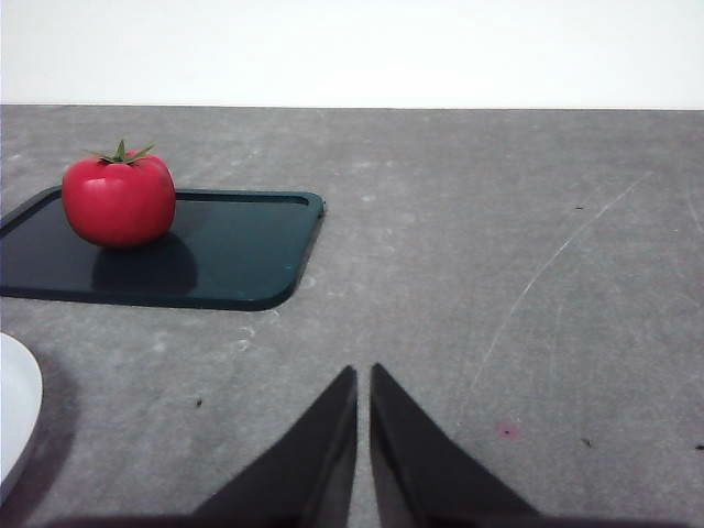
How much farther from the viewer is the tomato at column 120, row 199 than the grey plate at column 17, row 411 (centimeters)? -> about 9.2 cm
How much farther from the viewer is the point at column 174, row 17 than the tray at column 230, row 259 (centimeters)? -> about 27.2 cm
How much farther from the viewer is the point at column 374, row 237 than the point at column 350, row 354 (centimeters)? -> about 11.0 cm
